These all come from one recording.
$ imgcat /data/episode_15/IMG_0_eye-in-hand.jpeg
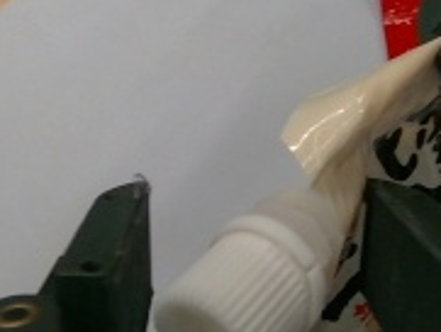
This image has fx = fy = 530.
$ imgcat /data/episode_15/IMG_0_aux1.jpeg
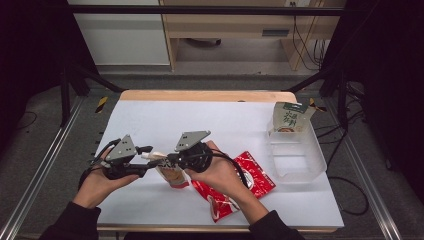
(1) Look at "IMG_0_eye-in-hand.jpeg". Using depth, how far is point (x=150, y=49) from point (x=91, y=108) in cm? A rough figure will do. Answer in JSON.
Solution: {"value_cm": 6}
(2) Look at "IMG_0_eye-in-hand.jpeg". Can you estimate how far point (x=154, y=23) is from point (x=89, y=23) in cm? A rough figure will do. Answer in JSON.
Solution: {"value_cm": 5}
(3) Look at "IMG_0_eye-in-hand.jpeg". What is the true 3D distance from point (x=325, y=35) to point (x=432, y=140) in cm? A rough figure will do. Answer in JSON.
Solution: {"value_cm": 24}
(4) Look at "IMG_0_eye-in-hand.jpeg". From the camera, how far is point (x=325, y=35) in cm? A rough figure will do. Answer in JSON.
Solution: {"value_cm": 35}
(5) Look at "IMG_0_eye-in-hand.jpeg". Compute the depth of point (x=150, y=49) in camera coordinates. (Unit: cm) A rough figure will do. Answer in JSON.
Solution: {"value_cm": 37}
